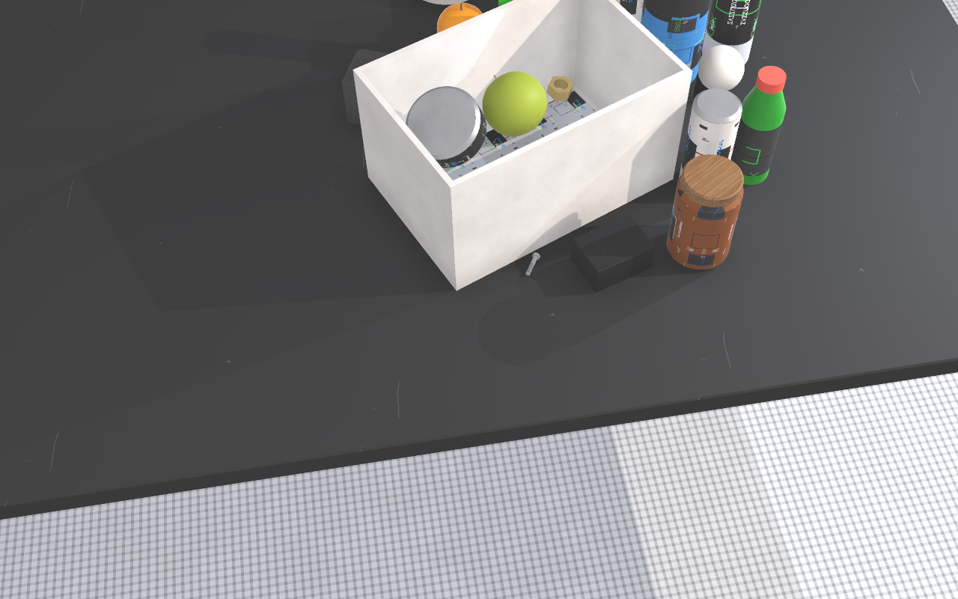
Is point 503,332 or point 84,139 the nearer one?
point 503,332

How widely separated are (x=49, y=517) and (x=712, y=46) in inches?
49.33

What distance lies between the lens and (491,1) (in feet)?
5.016

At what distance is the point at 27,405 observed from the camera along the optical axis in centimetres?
116.8

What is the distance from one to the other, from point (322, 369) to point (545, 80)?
469 mm

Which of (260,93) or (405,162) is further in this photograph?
(260,93)

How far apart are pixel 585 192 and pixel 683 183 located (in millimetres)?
121

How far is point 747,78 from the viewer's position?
1433 mm

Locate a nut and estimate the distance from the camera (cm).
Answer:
(561,84), 131.2 cm

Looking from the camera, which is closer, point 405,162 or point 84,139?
point 405,162

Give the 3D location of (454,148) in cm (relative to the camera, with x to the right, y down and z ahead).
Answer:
(-2.6, -16.2, 121.3)

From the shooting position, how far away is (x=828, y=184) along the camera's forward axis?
132.6cm

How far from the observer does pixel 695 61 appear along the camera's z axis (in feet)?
4.417

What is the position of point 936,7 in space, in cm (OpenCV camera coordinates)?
(60.8, -38.7, 150.5)

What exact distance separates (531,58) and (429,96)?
175 mm

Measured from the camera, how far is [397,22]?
1.506m

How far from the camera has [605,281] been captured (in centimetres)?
123.0

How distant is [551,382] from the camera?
1173mm

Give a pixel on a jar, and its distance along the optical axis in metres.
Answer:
(705, 211), 1.172 metres
